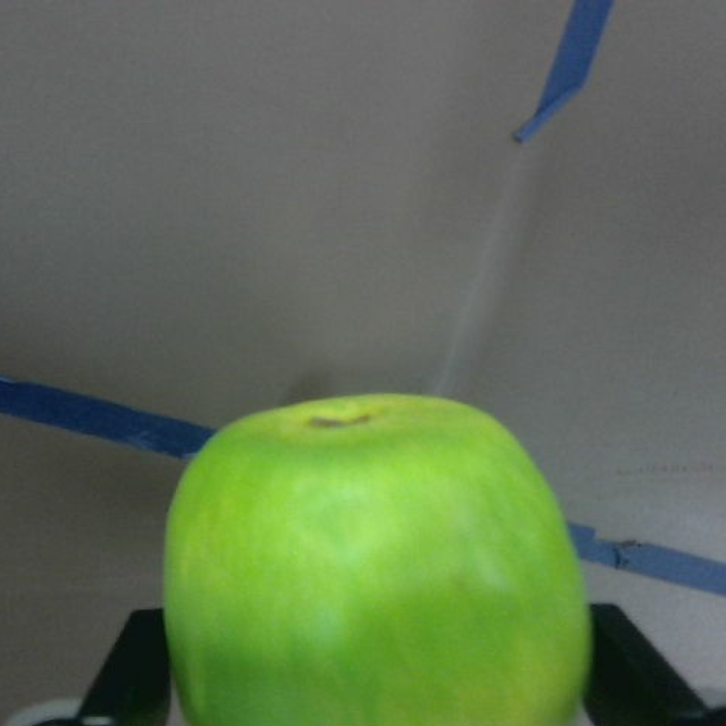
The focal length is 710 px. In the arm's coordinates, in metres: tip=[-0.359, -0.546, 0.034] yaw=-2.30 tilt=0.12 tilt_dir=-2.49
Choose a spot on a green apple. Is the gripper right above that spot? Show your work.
Green apple: at (374, 578)
Spot straight below the gripper: (370, 625)
Gap right in the image ~ -0.004 m
Gap up in the image ~ 0.022 m
Image right, in the arm's axes = (cos(yaw), sin(yaw)) = (cos(-2.30), sin(-2.30)) = (-0.666, -0.746)
Image up, in the arm's axes = (-sin(yaw), cos(yaw)) = (0.746, -0.666)
Move = gap right * image right + gap up * image up = -0.004 * (-0.666, -0.746) + 0.022 * (0.746, -0.666) = (0.019, -0.012) m
New position = tip + move = (-0.359, -0.546) + (0.019, -0.012) = (-0.340, -0.558) m
Distance to move = sqrt(0.019**2 + (-0.012)**2) = 0.022 m
Lined up (within 0.02 m)? 0.022 >= 0.02, so no
